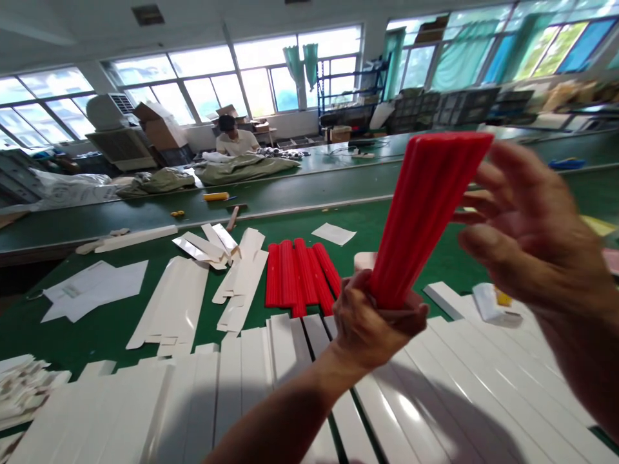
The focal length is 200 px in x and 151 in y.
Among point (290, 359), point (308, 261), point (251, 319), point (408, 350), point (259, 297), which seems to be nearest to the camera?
point (290, 359)

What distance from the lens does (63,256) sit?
83.5cm

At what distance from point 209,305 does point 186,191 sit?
53.92 inches

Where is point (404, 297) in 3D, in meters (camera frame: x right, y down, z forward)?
(0.094, 0.087, 0.216)

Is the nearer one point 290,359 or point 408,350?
point 290,359

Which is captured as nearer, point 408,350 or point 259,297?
point 408,350

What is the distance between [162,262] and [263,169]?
1174mm

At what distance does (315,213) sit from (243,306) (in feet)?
2.086

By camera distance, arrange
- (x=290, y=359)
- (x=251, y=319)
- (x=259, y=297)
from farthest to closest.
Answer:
(x=259, y=297) → (x=251, y=319) → (x=290, y=359)

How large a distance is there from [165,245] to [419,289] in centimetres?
103.1

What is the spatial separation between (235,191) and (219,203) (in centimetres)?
21.9

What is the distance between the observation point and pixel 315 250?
2.517ft

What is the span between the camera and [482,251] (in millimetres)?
128

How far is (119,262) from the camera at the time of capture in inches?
31.69

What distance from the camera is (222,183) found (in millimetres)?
1447

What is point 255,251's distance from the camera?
0.713 metres

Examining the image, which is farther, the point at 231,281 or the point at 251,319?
the point at 231,281

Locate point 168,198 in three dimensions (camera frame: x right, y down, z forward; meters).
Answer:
(-1.094, -0.344, 1.397)

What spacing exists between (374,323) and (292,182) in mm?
1460

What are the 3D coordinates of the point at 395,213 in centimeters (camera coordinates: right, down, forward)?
(6.2, -1.9, 15.1)

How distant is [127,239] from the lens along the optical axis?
0.915 metres

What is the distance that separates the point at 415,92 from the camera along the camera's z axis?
518.9 centimetres

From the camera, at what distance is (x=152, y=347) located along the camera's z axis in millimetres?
490
